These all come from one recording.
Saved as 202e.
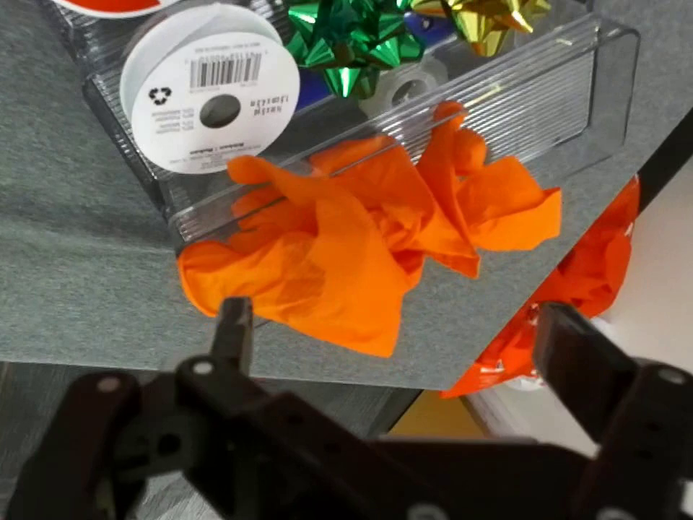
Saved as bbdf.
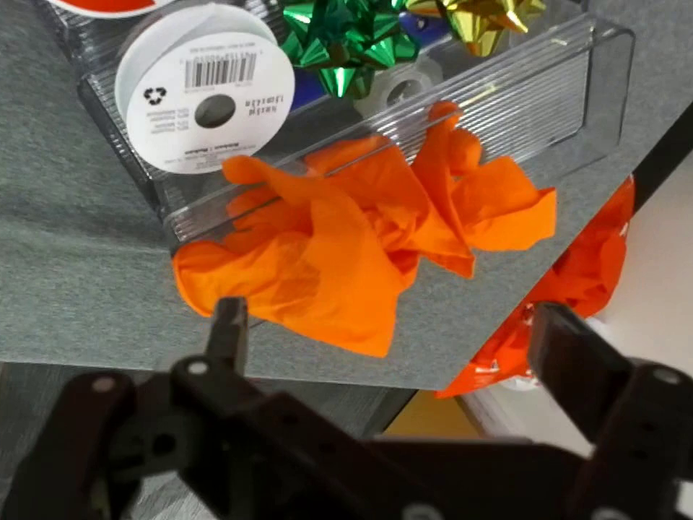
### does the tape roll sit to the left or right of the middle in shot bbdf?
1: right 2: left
2

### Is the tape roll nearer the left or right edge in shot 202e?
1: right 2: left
2

